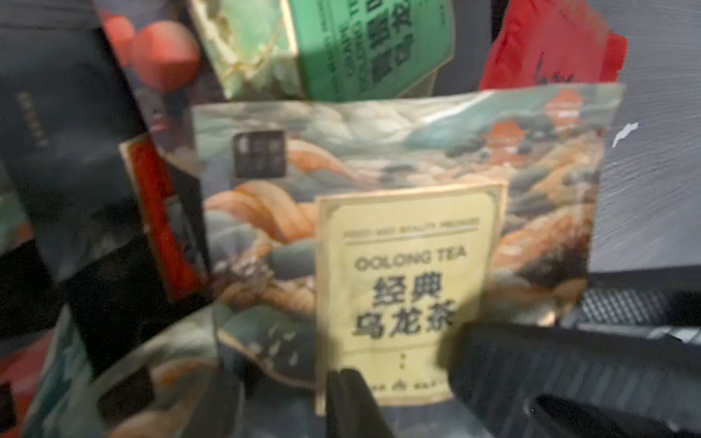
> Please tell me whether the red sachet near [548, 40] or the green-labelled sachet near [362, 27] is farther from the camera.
red sachet
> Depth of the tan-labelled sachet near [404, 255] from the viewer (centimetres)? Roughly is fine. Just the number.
9
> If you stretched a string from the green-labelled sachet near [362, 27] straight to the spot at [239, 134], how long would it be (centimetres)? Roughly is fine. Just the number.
3
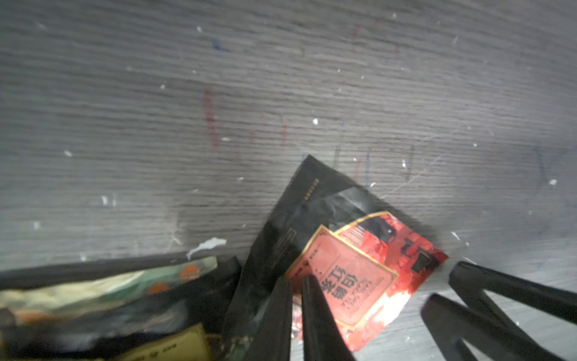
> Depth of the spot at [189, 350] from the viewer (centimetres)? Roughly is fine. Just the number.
8
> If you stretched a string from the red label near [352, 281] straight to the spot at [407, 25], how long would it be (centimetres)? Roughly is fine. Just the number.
10
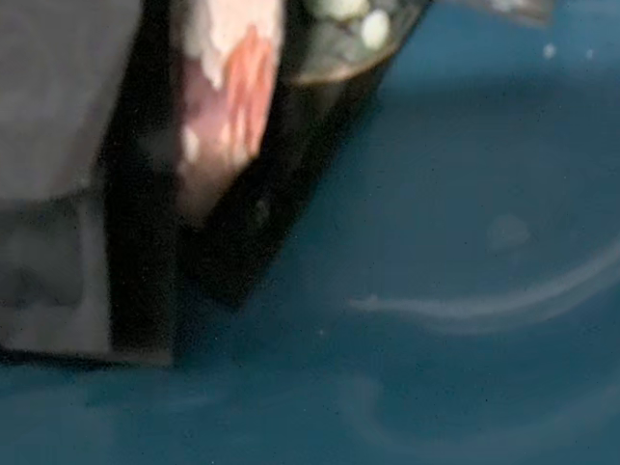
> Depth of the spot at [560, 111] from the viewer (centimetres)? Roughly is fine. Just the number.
9
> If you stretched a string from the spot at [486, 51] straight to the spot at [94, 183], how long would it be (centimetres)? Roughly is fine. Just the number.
5
